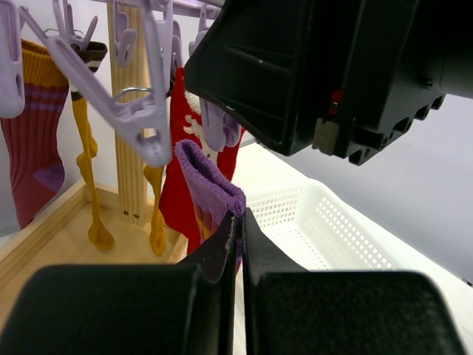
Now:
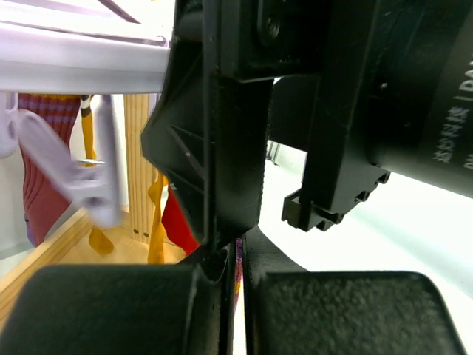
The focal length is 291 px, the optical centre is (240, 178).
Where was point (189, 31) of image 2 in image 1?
moved
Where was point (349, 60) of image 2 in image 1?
out of view
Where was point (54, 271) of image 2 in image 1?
on the gripper
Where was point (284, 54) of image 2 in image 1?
moved
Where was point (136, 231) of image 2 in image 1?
[126, 213]
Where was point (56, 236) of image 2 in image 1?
[43, 218]
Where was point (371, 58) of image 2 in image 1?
out of view
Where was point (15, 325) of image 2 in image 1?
on the gripper
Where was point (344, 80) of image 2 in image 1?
out of view
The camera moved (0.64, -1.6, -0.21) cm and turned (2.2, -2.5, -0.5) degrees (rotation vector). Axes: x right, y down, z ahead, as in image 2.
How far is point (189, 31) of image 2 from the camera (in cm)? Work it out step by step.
Match in image 1: it moved, so can't triangulate
Depth by eye ~ 7.1 cm
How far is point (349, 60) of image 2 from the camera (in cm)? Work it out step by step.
Match in image 1: out of view, so can't triangulate
Depth by eye ~ 6.4 cm
